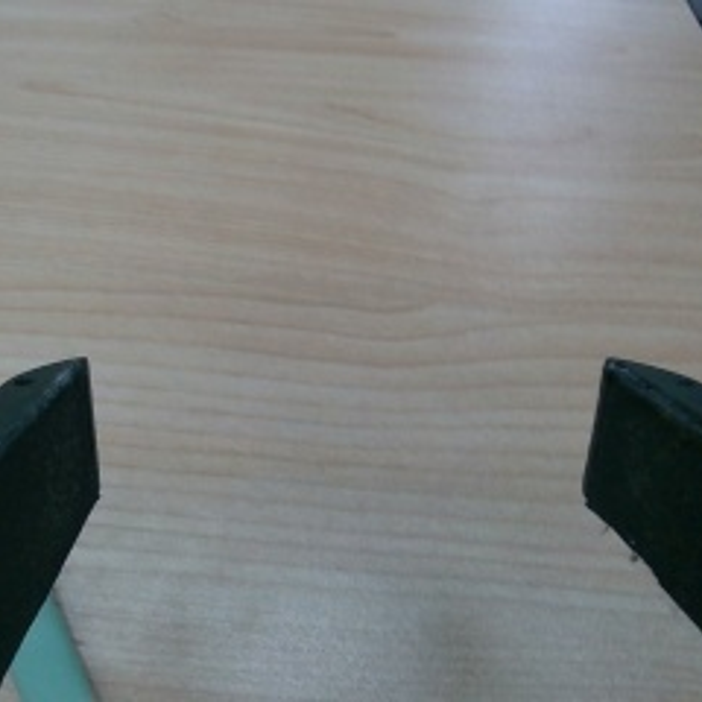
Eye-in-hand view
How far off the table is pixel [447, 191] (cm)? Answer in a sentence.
Its height is 0.0 cm.
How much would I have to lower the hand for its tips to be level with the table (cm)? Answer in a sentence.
The drop is 4.3 cm.
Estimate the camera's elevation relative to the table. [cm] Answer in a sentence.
The camera is at 13.7 cm.
